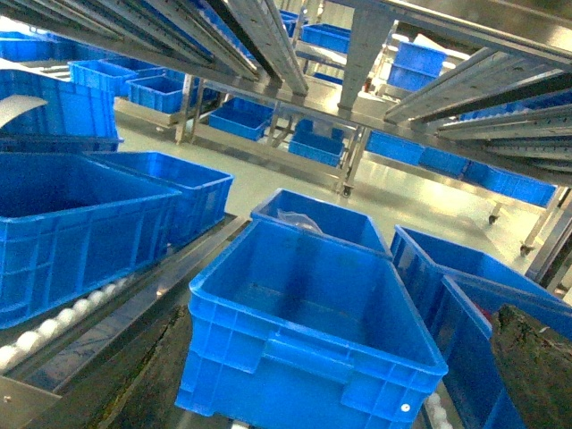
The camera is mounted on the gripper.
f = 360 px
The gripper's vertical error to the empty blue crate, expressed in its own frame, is 9 in down.
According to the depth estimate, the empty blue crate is 16 in from the camera.
